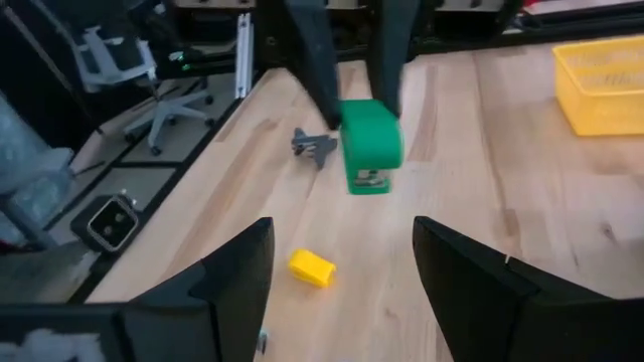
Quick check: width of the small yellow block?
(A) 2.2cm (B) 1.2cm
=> A
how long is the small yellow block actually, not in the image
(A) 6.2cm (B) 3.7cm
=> B
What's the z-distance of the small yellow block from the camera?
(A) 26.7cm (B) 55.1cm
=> A
